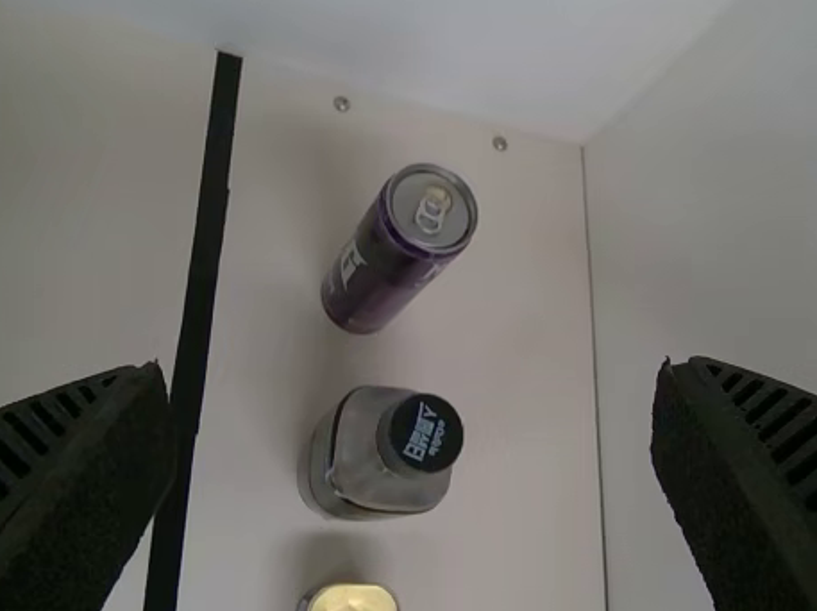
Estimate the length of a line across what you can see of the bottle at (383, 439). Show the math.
Real span ≈ 6.9 cm
Edges: (370, 519), (392, 389)
Span in pixels = √((392 − 370)² + (519 − 389)²) = 132 px
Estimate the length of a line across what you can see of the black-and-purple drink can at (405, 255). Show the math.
Real span ≈ 5.2 cm
Edges: (360, 226), (435, 274)
Span in pixels = √((435 − 360)² + (274 − 226)²) = 89 px
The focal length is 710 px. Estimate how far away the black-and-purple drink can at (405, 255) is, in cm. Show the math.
Distance from the camera = focal length × real span / span in pixels = 710 × 5.2 / 89 = 41.5 cm
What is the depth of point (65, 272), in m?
0.443
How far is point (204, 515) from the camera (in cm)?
43.5
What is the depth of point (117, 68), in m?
0.495
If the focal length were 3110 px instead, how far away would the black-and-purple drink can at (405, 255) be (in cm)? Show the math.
Distance from the camera = focal length × real span / span in pixels = 3110 × 5.2 / 89 = 181.7 cm
